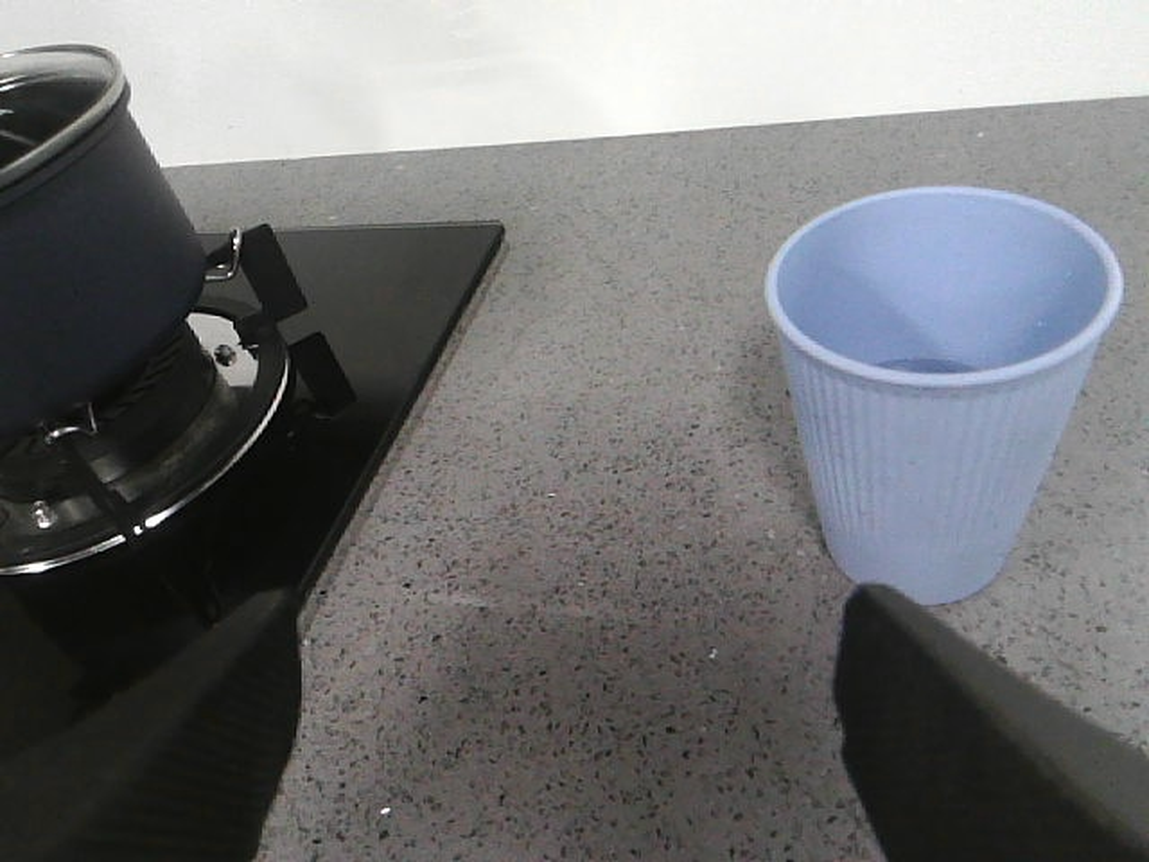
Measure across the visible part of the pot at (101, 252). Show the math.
Actual size ~ 13.4 cm
Edge pixels: (103, 51), (103, 392)
Apparent size = 392 - 51 = 341 px
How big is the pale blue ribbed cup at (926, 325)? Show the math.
Actual size ~ 11.6 cm
Edge pixels: (828, 547), (986, 191)
Apparent size = sqrt((986 - 828)**2 + (547 - 191)**2) = 389 px
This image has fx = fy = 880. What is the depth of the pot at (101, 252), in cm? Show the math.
Depth = focal length * actual size / apparent size = 880 * 13.4 / 341 = 34.6 cm
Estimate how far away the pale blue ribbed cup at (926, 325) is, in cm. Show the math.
Depth = focal length * actual size / apparent size = 880 * 11.6 / 389 = 26.2 cm
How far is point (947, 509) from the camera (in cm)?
23.3
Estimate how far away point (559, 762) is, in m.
0.264
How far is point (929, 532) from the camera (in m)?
0.243
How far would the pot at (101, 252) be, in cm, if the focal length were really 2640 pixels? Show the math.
Depth = focal length * actual size / apparent size = 2640 * 13.4 / 341 = 103.7 cm
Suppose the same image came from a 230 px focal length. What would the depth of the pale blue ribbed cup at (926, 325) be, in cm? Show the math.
Depth = focal length * actual size / apparent size = 230 * 11.6 / 389 = 6.9 cm
